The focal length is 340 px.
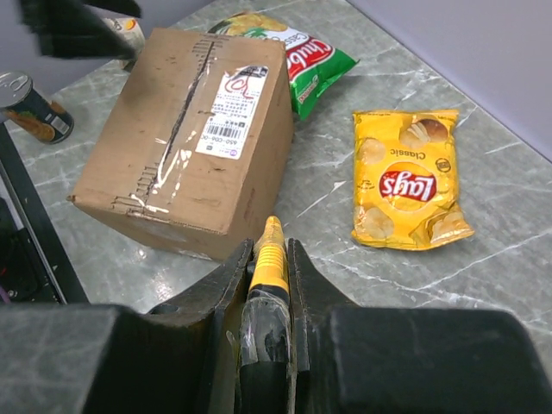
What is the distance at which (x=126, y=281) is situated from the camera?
51.6cm

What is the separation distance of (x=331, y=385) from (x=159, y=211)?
34.1 cm

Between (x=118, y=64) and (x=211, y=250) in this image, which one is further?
(x=118, y=64)

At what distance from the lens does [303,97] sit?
523mm

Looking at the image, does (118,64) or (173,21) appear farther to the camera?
(173,21)

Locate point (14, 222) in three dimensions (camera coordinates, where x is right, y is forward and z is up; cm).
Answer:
(-45.7, 57.1, -2.9)

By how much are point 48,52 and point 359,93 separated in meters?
0.469

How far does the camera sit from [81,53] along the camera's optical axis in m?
0.335

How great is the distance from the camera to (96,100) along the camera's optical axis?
2.144 ft

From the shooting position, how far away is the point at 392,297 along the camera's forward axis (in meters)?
0.478

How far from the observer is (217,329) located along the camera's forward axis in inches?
2.52

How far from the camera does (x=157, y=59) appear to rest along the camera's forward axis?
0.422 meters

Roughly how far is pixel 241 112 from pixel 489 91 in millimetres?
443

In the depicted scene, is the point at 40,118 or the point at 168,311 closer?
the point at 168,311

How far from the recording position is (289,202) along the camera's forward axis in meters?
0.543

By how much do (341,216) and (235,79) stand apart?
25.6cm

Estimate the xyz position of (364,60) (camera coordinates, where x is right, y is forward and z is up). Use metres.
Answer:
(0.155, 0.639, 0.273)

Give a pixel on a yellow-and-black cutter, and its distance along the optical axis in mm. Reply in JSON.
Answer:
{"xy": [269, 259], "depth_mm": 116}
